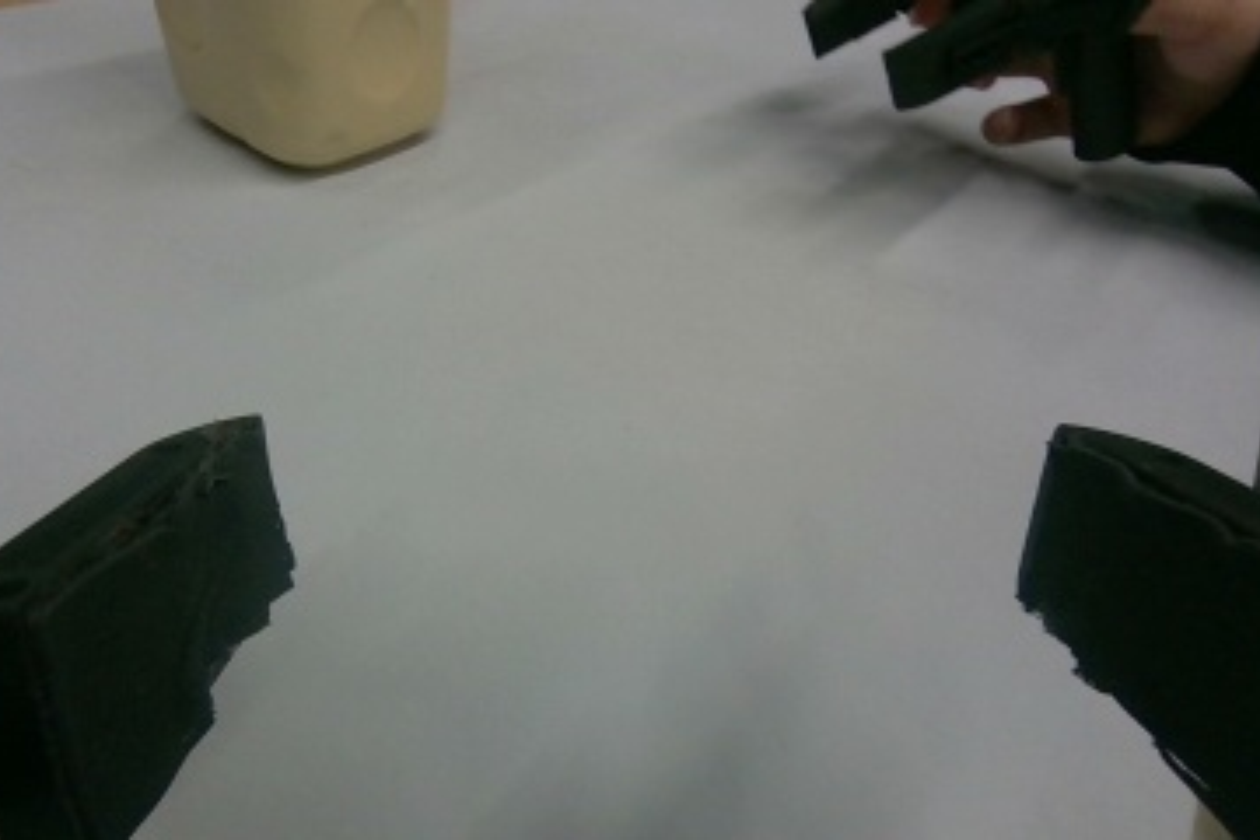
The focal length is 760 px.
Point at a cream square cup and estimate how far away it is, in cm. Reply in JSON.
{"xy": [313, 75], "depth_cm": 24.8}
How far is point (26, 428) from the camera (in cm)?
18.2
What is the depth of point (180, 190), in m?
0.259
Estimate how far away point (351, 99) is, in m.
0.263
